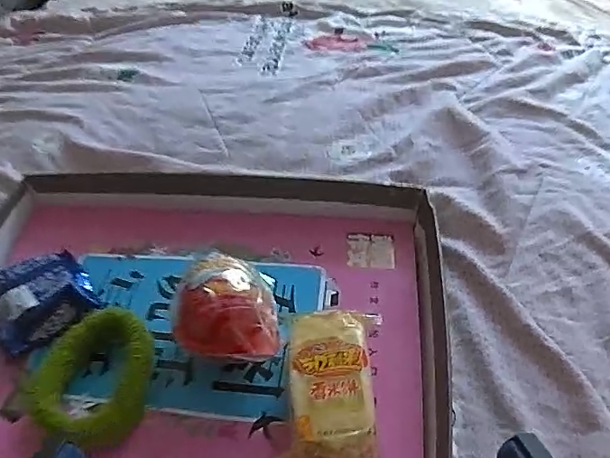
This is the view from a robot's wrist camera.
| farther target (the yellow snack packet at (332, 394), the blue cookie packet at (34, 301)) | blue cookie packet |
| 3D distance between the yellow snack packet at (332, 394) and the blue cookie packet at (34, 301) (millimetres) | 184 |
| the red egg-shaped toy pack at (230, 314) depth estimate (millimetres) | 267 |
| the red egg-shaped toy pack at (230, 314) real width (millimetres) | 52 |
